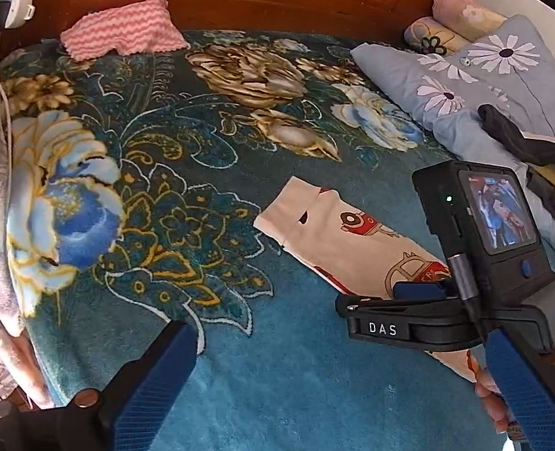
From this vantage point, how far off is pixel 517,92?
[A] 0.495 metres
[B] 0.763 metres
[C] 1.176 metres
B

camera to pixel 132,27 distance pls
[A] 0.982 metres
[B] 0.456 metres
B

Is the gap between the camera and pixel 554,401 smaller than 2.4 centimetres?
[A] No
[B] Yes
A

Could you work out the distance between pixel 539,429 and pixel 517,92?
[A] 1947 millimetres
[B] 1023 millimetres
B

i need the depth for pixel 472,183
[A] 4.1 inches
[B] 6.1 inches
B

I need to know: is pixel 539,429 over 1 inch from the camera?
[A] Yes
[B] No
A

